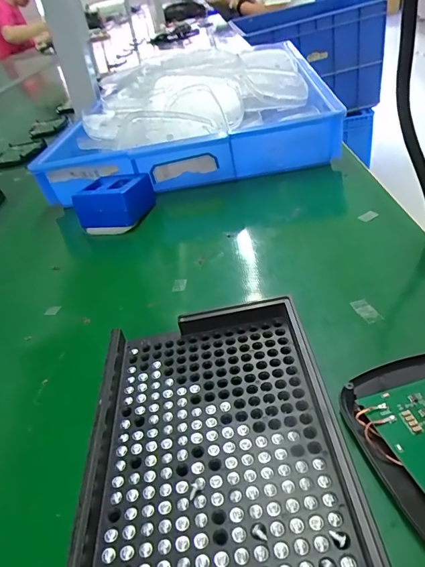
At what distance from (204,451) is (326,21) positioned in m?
1.72

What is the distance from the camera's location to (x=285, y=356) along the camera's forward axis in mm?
180

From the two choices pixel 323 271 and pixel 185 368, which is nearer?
pixel 185 368

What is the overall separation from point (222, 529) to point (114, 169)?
1.034ft

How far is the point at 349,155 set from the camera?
1.156ft

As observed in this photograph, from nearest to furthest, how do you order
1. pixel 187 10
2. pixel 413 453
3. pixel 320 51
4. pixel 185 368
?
pixel 413 453, pixel 185 368, pixel 320 51, pixel 187 10

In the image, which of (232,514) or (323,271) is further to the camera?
(323,271)

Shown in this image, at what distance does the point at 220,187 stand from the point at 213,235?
5.1 cm

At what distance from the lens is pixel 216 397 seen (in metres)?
0.17

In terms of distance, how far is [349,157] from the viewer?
1.158 ft

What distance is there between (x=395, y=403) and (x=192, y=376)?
84 millimetres

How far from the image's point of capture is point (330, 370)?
0.610ft

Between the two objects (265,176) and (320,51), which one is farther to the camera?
(320,51)

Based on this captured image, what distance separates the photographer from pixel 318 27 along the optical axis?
57.46 inches

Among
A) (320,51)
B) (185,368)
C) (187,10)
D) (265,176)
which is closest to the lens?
(185,368)

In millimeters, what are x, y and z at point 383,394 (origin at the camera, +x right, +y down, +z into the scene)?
(70, 45, 166)

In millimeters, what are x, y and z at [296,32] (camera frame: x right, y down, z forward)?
(304, -908, 1473)

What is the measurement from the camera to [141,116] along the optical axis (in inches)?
16.11

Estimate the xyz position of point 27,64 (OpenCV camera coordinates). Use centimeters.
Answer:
(-90.7, -107.8, 200.1)

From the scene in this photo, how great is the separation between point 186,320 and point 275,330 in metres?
0.04

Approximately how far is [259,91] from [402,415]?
0.36 m

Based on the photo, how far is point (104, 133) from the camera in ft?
1.42

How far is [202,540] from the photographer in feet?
0.42
